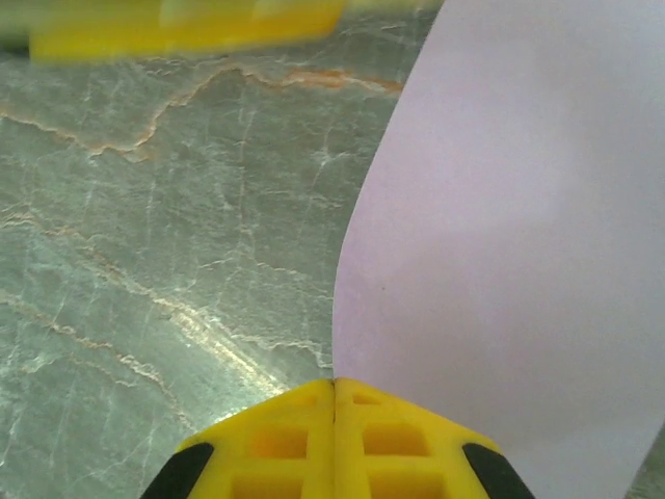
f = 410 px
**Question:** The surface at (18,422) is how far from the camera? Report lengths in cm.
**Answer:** 14.0 cm

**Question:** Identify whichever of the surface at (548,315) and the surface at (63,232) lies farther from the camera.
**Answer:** The surface at (63,232)

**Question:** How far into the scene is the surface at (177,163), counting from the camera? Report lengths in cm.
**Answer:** 13.5 cm

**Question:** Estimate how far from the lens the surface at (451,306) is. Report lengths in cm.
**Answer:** 11.8 cm

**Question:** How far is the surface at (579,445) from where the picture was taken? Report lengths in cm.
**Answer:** 11.0 cm

